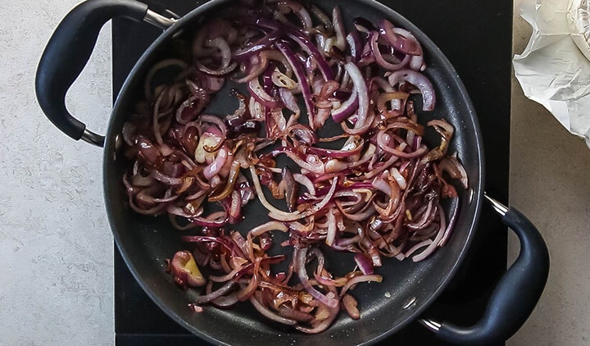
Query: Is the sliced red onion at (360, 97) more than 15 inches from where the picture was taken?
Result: yes
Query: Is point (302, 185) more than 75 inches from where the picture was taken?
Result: no
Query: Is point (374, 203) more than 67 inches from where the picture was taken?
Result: no
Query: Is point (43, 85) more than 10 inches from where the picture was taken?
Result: yes
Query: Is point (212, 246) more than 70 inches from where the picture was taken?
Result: no
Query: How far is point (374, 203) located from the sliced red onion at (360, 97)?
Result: 0.084 meters
